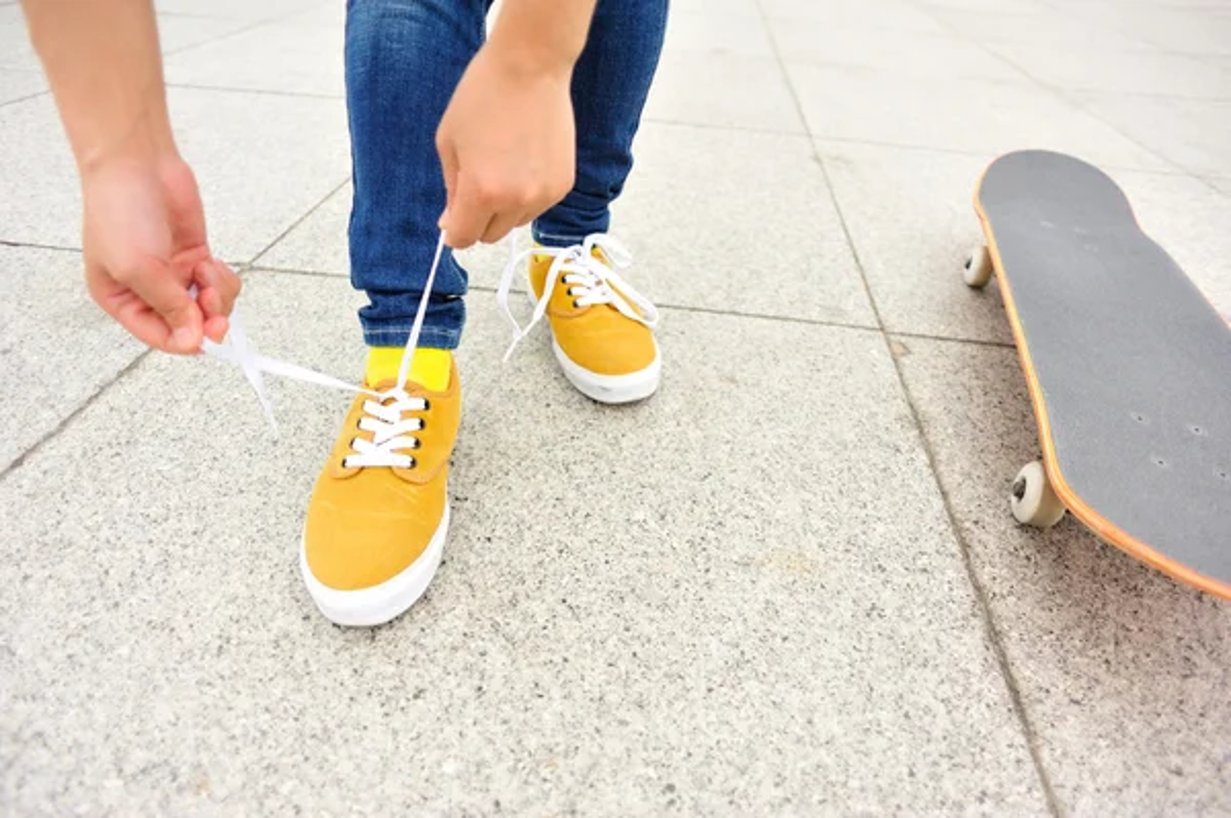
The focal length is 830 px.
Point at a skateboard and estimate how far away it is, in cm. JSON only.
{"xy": [1113, 367], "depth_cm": 75.2}
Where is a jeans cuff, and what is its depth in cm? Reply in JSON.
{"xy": [405, 335], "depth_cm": 70.1}
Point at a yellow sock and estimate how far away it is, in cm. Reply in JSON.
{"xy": [419, 367], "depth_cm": 70.5}
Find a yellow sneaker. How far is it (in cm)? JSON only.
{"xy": [382, 505], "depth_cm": 62.3}
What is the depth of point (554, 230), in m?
0.884
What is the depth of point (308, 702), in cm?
54.5
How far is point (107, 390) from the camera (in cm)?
76.5
